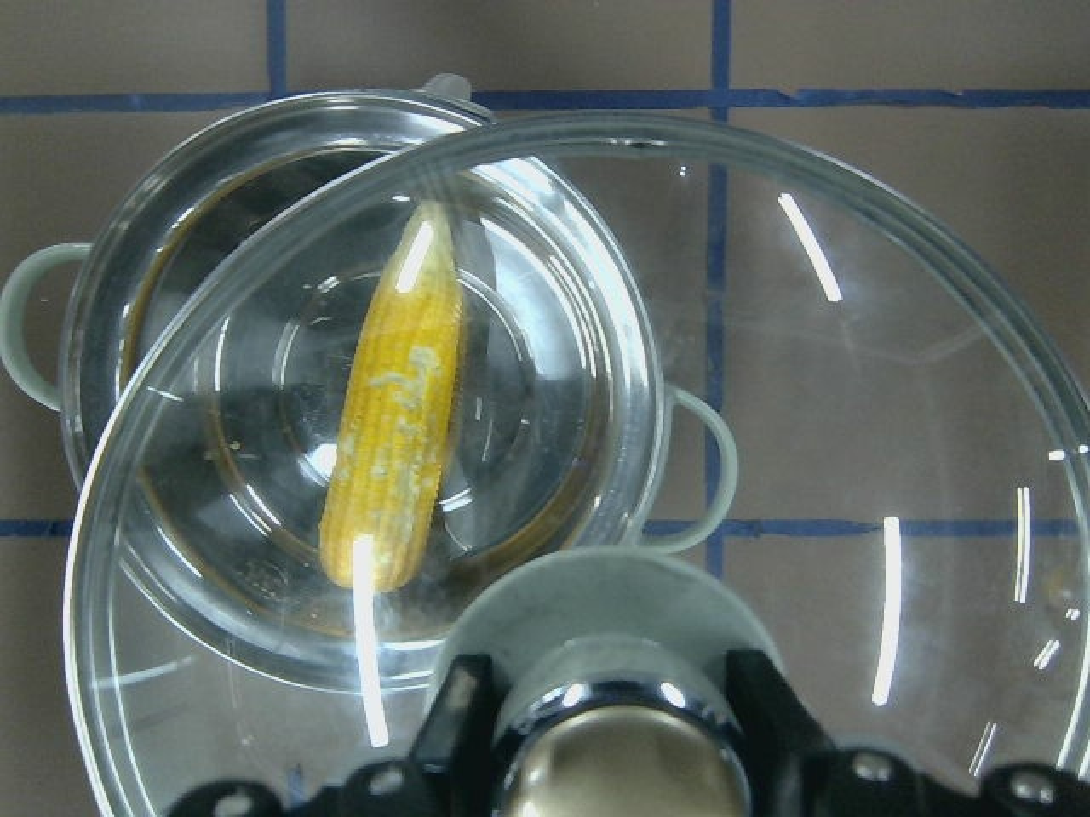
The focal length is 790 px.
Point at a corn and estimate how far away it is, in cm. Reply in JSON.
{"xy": [392, 434], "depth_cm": 30.9}
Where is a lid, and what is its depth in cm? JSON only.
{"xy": [903, 537], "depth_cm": 44.6}
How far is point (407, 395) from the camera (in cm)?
30.9
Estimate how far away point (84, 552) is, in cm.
18.4
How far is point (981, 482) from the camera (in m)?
0.443
